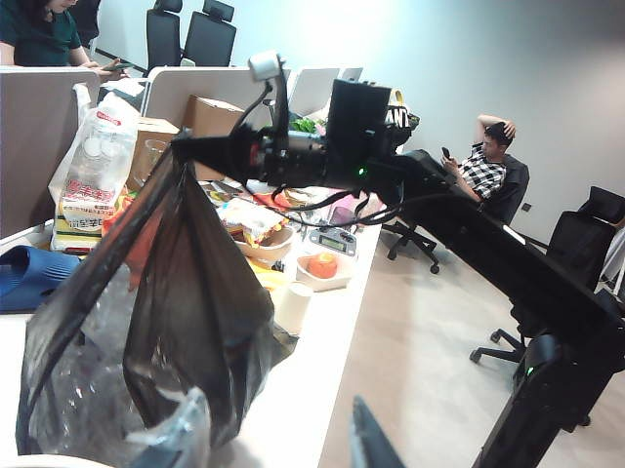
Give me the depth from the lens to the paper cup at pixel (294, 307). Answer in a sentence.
The paper cup at pixel (294, 307) is at a depth of 92 centimetres.
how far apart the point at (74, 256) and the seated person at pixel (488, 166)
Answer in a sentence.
The direct distance between the point at (74, 256) and the seated person at pixel (488, 166) works out to 317 centimetres.
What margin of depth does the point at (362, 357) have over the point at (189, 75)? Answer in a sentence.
Depth-wise, the point at (362, 357) exceeds the point at (189, 75) by 94 centimetres.
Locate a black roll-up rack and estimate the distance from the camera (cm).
This image doesn't seem to have a black roll-up rack in it.
